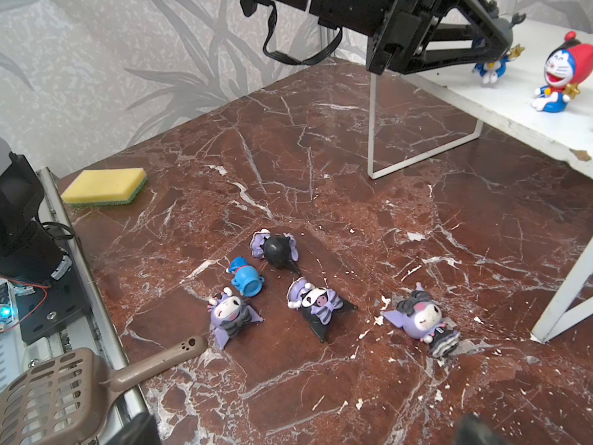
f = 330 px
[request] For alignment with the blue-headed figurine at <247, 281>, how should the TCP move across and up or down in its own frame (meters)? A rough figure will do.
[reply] Aligning the claw with the blue-headed figurine at <247, 281> in the gripper's own frame takes 0.05 m left and 0.11 m down.
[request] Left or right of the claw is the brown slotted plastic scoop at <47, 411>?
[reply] For the brown slotted plastic scoop at <47, 411>, it's left.
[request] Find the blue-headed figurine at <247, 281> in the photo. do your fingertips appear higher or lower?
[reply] In the photo, the fingertips appear lower than the blue-headed figurine at <247, 281>.
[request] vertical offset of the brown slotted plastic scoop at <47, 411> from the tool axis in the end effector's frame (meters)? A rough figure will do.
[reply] In the end effector's frame, the vertical correction needed to align with the brown slotted plastic scoop at <47, 411> is 0.17 m down.
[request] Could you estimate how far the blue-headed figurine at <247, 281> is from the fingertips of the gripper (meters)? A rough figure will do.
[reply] It's 0.27 m.
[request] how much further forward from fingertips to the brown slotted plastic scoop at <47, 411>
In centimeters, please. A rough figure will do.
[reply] 14 cm more.
